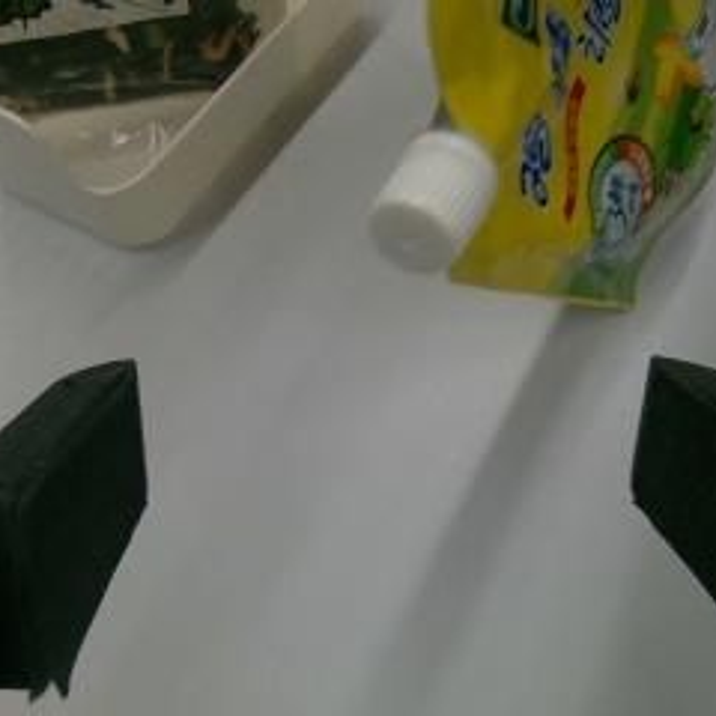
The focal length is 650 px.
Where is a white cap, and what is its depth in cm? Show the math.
Position in the image: (437, 201)
Edge pixels: (399, 260), (472, 140)
Size in pixels = √((472 − 399)² + (260 − 140)²) = 140 px
True size ≈ 2.6 cm
Depth = focal length × true size ÷ size in pixels = 650 × 2.6 ÷ 140 = 12.1 cm
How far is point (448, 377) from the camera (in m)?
0.268
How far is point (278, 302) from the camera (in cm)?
29.7
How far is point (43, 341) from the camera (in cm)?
30.3
